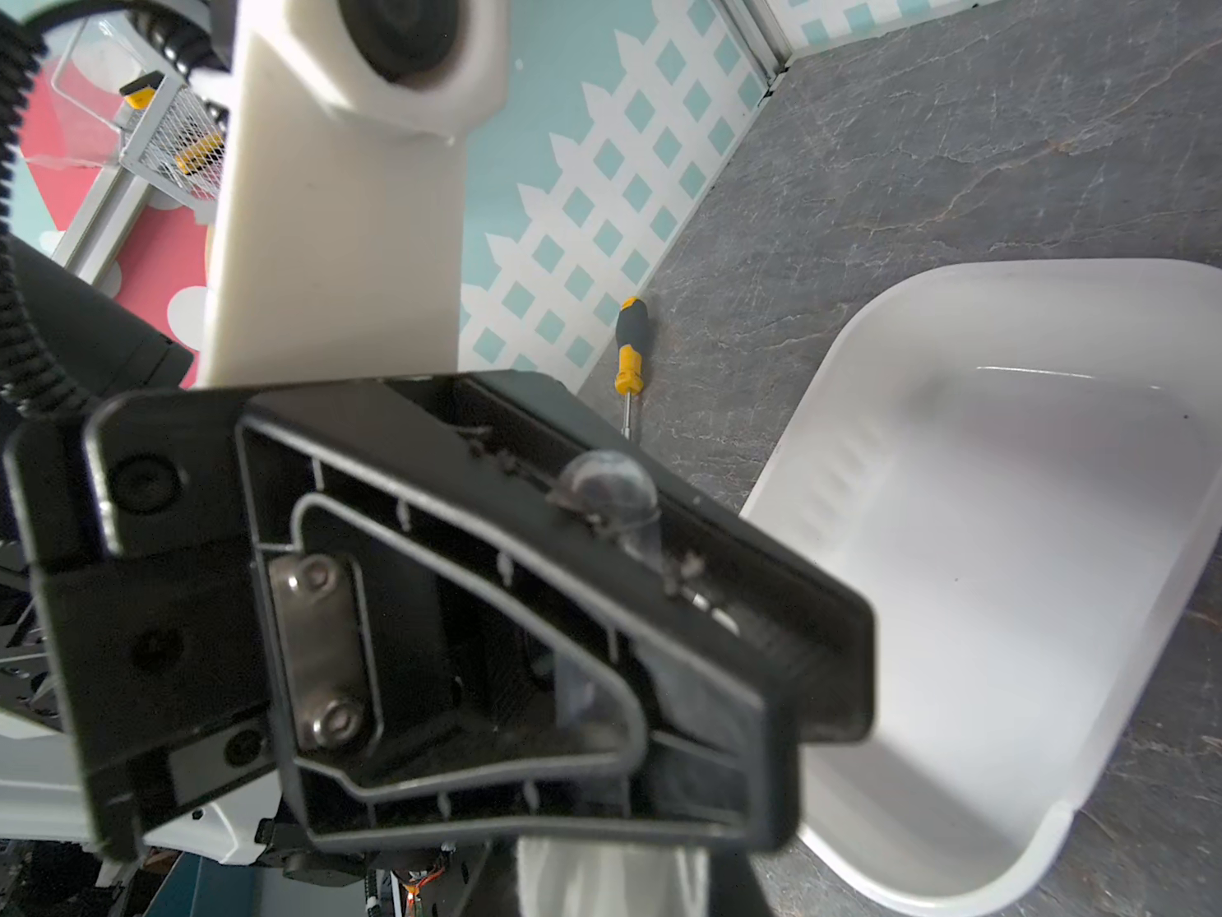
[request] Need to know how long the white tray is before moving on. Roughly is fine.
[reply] 10 inches
